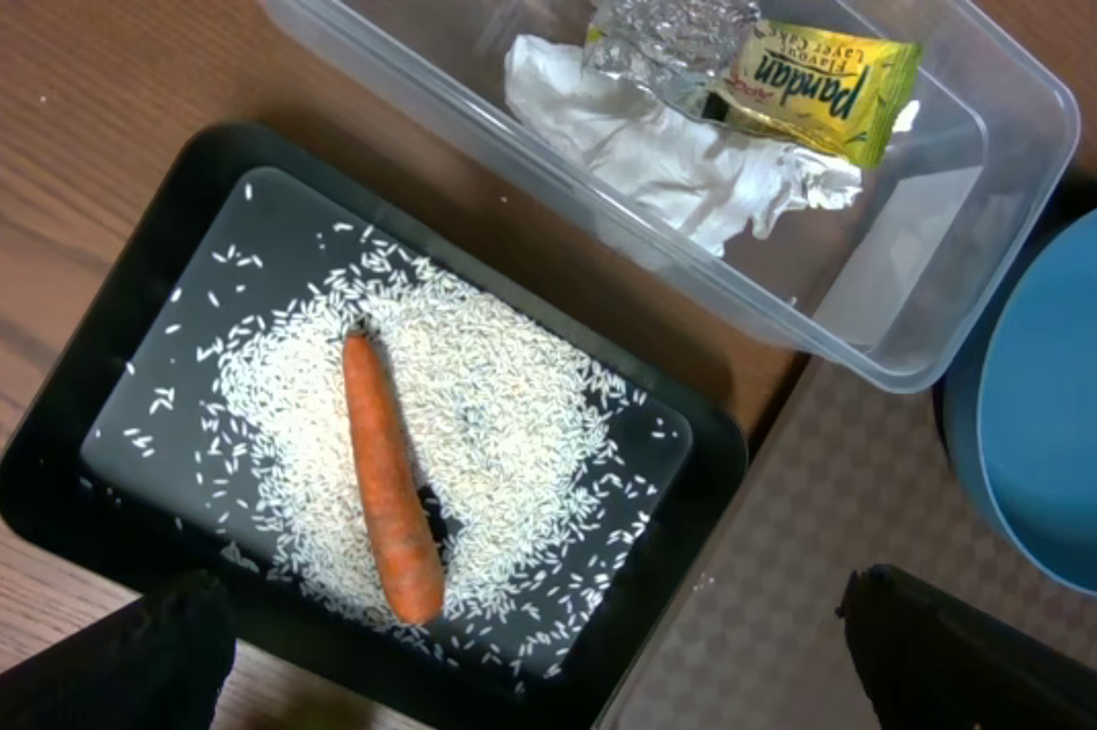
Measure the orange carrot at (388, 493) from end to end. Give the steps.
Physical size ≈ 12.8 cm
Edges: (345, 343), (424, 619)
Size in pixels = √((424 − 345)² + (619 − 343)²) = 287 px
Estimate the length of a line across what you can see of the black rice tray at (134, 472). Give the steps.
Physical size ≈ 28.2 cm
Edges: (95, 303), (649, 631)
Size in pixels = √((649 − 95)² + (631 − 303)²) = 644 px
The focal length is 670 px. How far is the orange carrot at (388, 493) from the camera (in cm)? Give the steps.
Depth = focal length × physical size / size in pixels = 670 × 12.8 / 287 = 29.9 cm
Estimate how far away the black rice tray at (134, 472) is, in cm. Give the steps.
Depth = focal length × physical size / size in pixels = 670 × 28.2 / 644 = 29.3 cm
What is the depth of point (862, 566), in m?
0.360
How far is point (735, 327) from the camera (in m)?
0.338
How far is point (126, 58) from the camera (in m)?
0.281
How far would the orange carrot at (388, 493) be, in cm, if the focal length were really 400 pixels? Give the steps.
Depth = focal length × physical size / size in pixels = 400 × 12.8 / 287 = 17.8 cm
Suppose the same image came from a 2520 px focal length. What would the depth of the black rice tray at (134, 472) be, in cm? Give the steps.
Depth = focal length × physical size / size in pixels = 2520 × 28.2 / 644 = 110.3 cm
